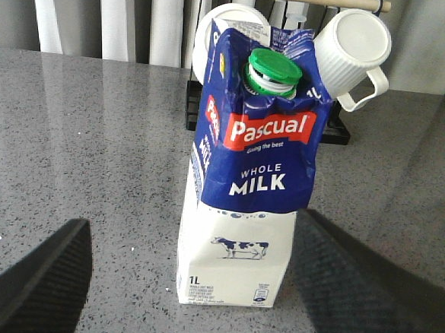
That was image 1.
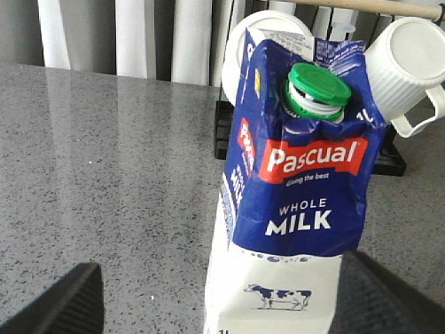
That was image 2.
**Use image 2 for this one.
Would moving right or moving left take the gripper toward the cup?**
Right

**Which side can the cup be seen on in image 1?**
Right

